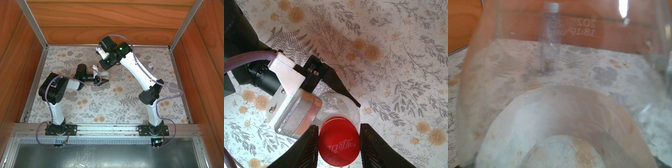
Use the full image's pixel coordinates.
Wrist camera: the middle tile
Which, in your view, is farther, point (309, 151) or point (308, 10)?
point (308, 10)

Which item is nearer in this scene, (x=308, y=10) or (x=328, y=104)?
(x=328, y=104)

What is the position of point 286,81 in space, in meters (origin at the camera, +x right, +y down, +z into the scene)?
(-0.041, -0.003, 0.111)

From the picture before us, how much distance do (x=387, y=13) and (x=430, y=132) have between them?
12.24 inches

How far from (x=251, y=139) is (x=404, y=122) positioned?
0.39m

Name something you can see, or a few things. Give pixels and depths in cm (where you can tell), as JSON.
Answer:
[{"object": "bright red cap", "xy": [340, 146], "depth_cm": 8.8}, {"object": "clear bottle", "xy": [341, 103]}]

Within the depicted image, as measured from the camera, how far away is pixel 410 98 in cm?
33.2

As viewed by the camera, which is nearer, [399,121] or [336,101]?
[336,101]

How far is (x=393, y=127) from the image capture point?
33.4 cm

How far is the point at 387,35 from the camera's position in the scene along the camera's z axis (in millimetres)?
334

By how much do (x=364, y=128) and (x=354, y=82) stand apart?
0.26 meters

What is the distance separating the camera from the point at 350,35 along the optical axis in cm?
33.8

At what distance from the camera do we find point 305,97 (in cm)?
11.1

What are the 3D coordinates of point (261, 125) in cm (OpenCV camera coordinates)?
(-19.4, 10.4, 34.7)

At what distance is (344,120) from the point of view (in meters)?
0.10

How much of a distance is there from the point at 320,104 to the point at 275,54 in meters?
0.06

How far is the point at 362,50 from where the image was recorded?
0.34 m

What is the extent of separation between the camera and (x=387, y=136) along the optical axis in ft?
1.10
